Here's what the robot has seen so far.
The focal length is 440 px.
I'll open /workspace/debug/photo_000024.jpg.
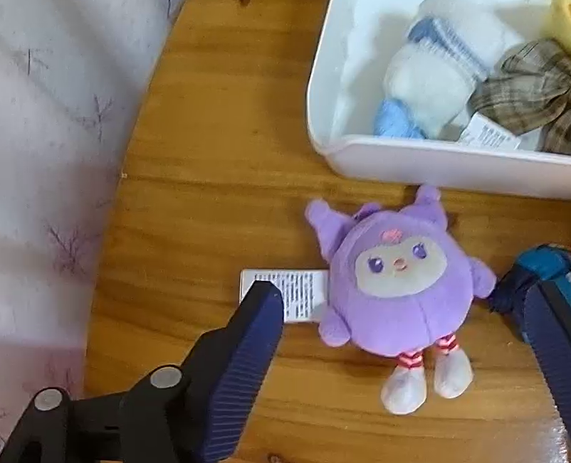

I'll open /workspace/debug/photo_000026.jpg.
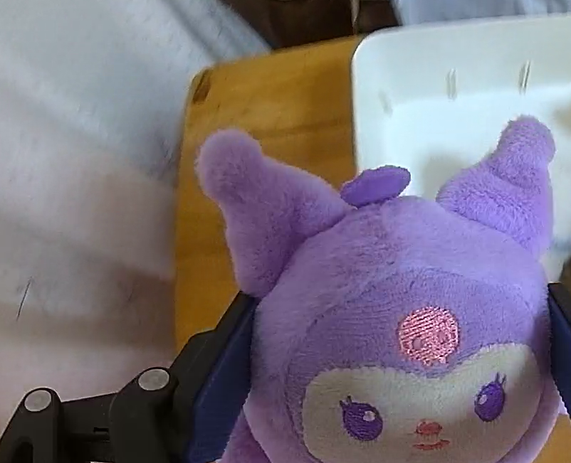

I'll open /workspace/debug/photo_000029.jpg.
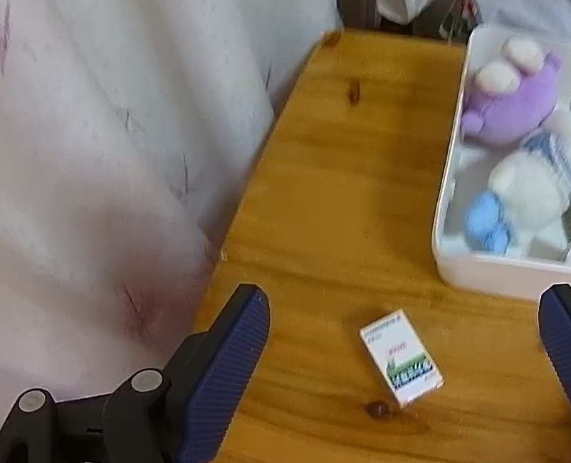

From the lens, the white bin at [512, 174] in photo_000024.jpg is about 25 cm away.
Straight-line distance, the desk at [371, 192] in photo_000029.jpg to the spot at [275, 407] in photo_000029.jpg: 20 cm.
